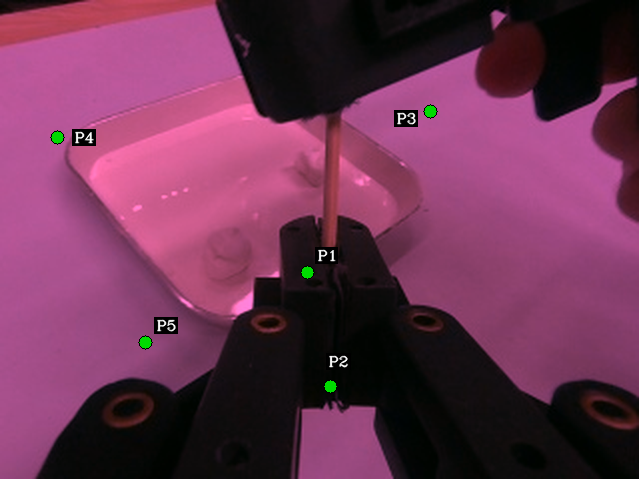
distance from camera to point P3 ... 0.334 m
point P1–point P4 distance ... 0.228 m
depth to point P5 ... 0.172 m
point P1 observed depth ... 0.085 m
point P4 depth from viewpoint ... 0.241 m
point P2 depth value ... 0.083 m
